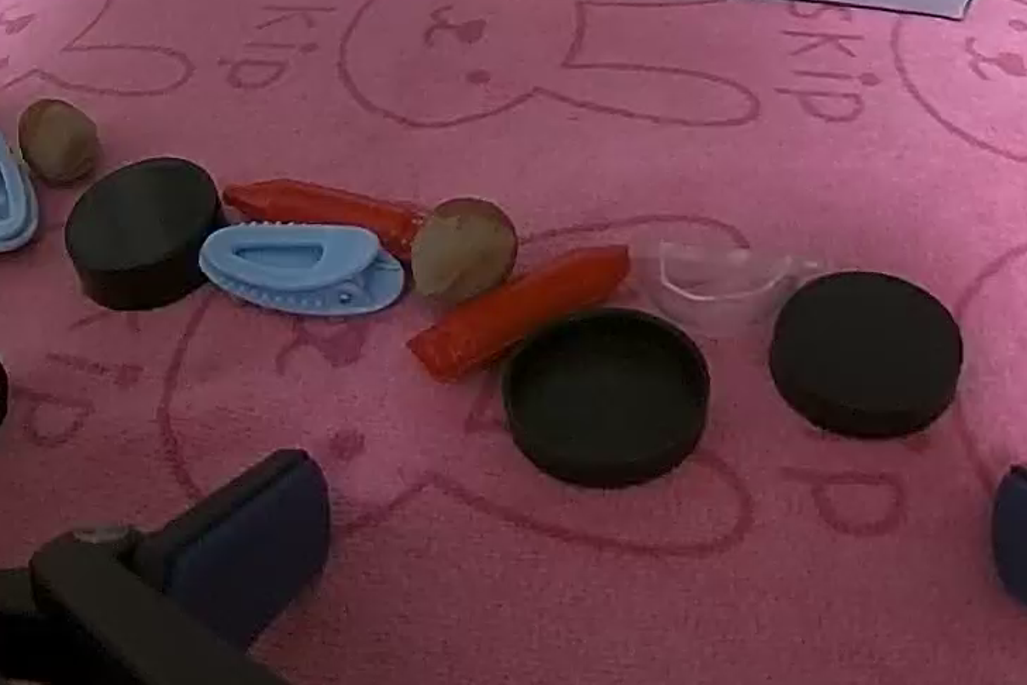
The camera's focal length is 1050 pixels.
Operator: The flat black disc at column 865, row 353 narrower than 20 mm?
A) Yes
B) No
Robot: B
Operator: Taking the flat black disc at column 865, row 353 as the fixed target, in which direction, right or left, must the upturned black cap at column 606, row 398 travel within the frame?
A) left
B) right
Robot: B
